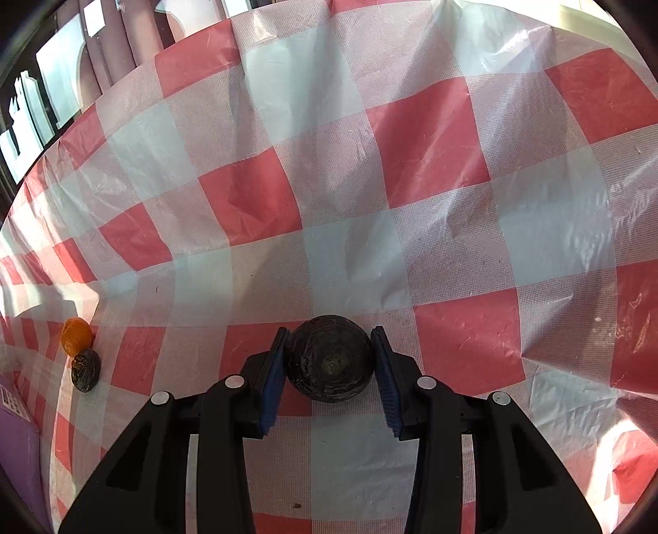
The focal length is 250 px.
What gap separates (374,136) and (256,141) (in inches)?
2.63

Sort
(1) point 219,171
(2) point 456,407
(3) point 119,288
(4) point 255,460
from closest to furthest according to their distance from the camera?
(2) point 456,407 → (4) point 255,460 → (1) point 219,171 → (3) point 119,288

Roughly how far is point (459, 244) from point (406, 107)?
0.251 ft

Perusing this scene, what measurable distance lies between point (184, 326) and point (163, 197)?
0.096 m

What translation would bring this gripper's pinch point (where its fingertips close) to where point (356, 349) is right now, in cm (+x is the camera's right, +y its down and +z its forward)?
(1.0, -0.4, -2.4)

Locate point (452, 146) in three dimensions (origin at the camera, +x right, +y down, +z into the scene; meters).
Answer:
(0.062, -0.065, 0.107)

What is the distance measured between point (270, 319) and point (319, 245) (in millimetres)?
56

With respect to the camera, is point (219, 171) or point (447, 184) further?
point (219, 171)

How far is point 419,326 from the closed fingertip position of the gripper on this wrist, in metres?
0.049

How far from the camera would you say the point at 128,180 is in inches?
5.19

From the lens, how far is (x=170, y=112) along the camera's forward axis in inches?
4.21

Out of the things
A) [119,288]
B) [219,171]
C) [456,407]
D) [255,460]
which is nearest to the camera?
[456,407]

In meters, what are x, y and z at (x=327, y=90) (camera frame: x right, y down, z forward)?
(-0.001, -0.095, 0.107)

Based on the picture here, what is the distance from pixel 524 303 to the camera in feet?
0.329

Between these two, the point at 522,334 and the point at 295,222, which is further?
the point at 295,222

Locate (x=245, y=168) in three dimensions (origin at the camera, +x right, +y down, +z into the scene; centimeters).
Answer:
(-5.2, -6.4, 14.0)

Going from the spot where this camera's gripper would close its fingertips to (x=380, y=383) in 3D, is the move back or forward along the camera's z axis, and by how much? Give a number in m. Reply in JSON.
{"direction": "back", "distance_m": 0.034}

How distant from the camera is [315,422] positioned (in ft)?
0.370

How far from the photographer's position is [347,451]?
0.101 meters

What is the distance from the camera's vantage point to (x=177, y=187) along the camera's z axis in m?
0.144

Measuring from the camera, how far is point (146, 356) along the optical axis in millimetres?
151

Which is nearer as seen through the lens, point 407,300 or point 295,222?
point 407,300

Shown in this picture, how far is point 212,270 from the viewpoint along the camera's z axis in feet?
0.585

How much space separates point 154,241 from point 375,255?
6.83 inches

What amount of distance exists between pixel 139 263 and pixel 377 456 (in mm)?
234

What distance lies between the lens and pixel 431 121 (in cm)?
10.4

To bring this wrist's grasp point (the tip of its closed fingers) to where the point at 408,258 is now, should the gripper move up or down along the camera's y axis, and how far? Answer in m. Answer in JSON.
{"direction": "up", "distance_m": 0.045}
